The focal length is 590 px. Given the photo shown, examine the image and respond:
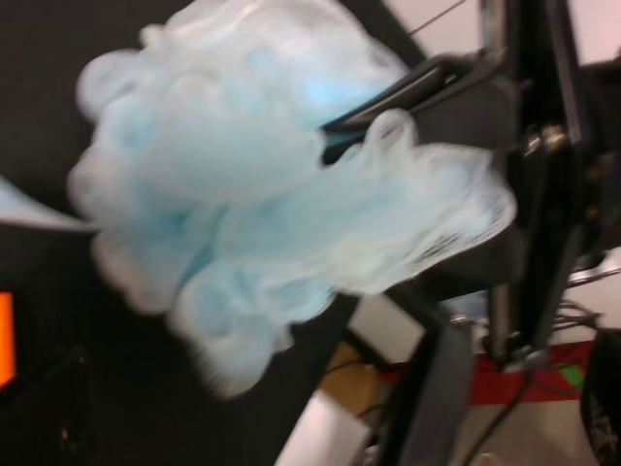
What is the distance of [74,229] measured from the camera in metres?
0.38

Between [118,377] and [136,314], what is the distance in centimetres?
4.2

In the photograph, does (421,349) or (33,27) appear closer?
(33,27)

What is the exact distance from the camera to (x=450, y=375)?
1.917 feet

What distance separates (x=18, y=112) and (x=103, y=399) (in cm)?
18.8

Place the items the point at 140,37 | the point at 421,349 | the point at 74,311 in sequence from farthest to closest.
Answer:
the point at 421,349
the point at 140,37
the point at 74,311

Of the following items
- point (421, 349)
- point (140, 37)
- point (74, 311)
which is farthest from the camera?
point (421, 349)

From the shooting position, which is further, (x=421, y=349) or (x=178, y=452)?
(x=421, y=349)

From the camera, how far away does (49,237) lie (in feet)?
1.22

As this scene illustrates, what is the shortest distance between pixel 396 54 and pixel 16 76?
40.5 centimetres

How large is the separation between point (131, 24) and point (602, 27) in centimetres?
47.2

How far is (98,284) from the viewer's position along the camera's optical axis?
1.258 ft

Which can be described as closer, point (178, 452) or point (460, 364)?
point (178, 452)

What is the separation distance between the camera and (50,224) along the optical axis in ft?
1.23

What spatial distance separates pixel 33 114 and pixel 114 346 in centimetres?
15.8

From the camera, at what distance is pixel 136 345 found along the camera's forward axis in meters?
0.39

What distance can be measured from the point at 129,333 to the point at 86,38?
20.9 cm

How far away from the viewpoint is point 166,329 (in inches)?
15.98

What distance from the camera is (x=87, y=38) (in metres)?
0.42

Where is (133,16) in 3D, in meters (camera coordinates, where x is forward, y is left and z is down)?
(0.451, 0.133, -0.162)

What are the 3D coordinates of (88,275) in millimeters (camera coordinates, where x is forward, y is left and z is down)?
(381, 141, 29)

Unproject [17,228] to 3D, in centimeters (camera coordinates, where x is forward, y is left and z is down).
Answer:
(36.0, 17.6, -0.1)

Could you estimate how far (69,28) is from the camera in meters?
0.41
